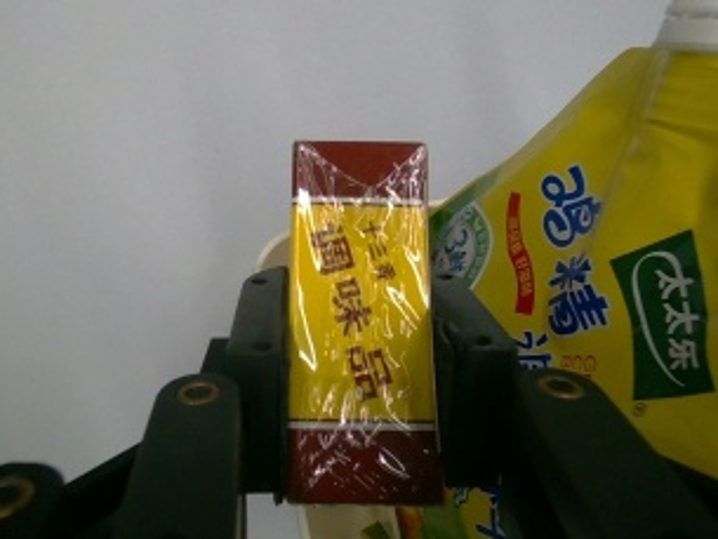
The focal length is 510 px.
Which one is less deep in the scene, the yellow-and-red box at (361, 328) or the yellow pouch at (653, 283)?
The yellow-and-red box.

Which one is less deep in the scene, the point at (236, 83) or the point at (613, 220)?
The point at (613, 220).

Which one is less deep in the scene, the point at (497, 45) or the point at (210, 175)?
The point at (210, 175).

